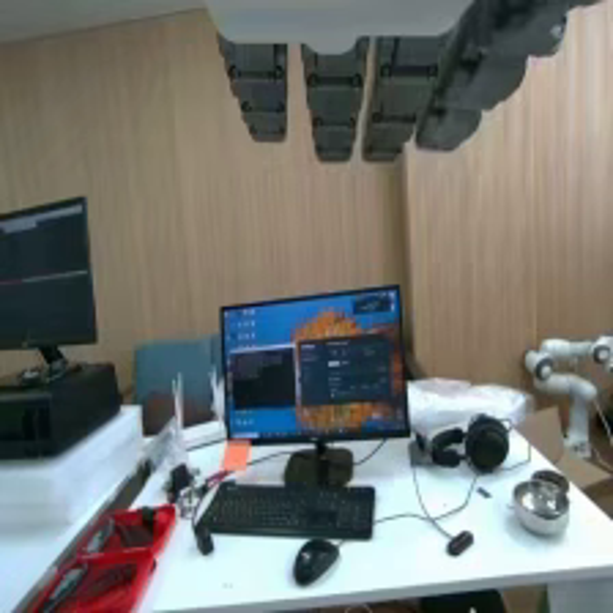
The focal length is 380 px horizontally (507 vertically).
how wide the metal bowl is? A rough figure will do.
Around 104 millimeters.
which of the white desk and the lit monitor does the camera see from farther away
The lit monitor.
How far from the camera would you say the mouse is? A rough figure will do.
Around 772 millimeters.
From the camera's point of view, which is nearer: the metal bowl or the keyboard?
The metal bowl.
